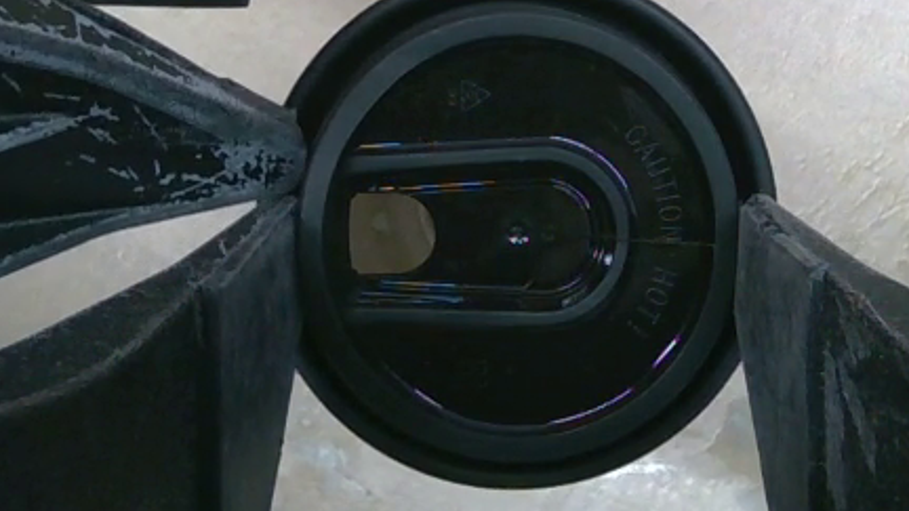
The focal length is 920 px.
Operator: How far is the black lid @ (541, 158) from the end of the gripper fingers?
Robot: ~1 cm
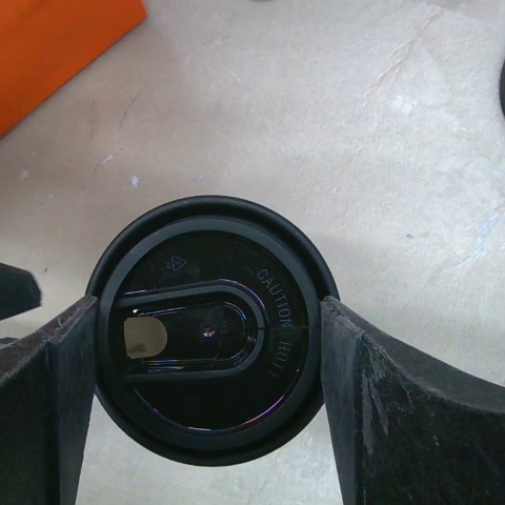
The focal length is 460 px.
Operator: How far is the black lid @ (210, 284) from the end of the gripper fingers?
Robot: ~1 cm
